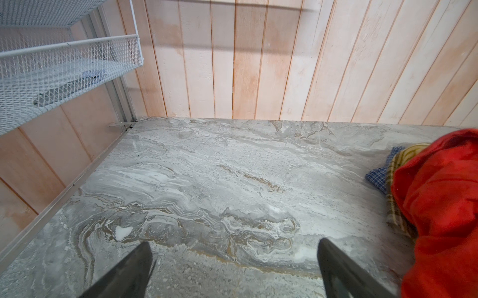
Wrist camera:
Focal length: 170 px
How far is the thin blue checked cloth at (376,176) from my fingertips? Spell it out.
Answer: two hundred ninety-nine millimetres
How far ahead of the fingertips, in the direction they point, is the yellow plaid cloth at (397,220)? Spell it out.
Answer: ninety millimetres
Is the yellow plaid cloth at (397,220) located at the right of the gripper, in this picture?
Answer: yes
